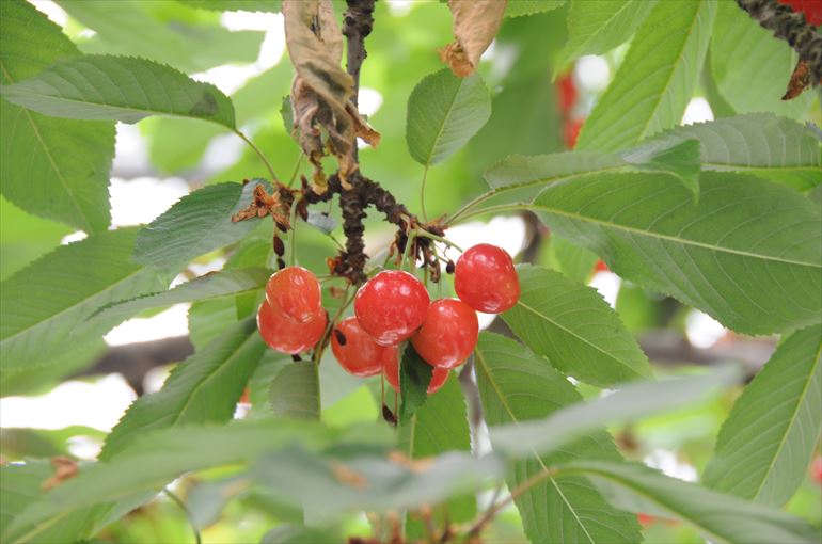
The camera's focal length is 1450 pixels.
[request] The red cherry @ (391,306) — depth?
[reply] about 0.445 m
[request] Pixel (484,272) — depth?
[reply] about 0.467 m
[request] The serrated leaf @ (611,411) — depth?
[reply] about 0.294 m
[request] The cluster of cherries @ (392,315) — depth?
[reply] about 0.445 m
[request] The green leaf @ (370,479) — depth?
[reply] about 0.301 m
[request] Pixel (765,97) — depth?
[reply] about 0.623 m
